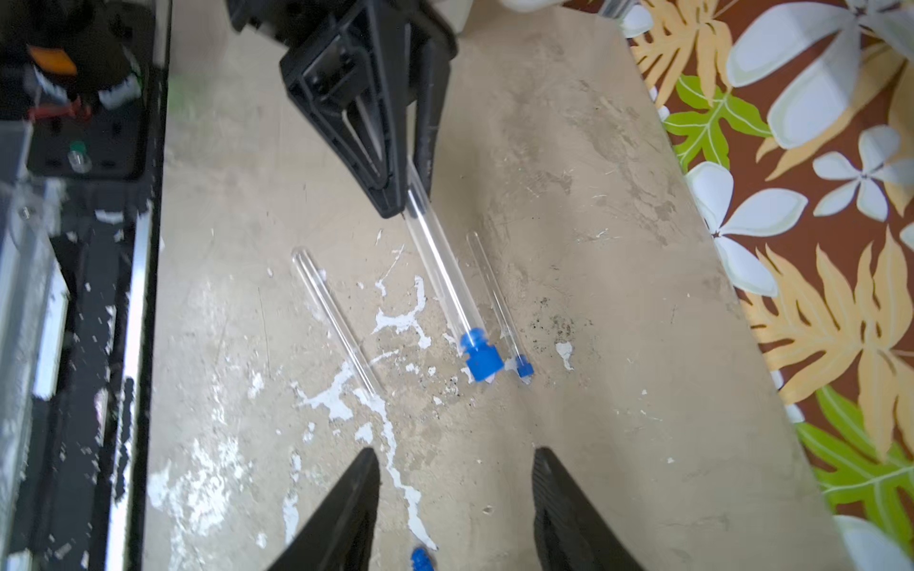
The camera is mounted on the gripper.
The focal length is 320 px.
Input: In the approach direction, what's the distance between the fingertips and the bright-blue stopper seen at (477, 357)?
Output: 5.1 centimeters.
Input: Work out how far left or right the bright-blue stopper seen at (477, 357) is from the claw.
Output: 0.9 centimeters to the right.
Input: By how much should the gripper move forward to bring its tips level with the unplugged tube seen at (336, 321)?
Output: 19.3 centimeters.
Input: need to line the fingers up with the unplugged tube seen at (336, 321), which way, left or right?
Output: Left.
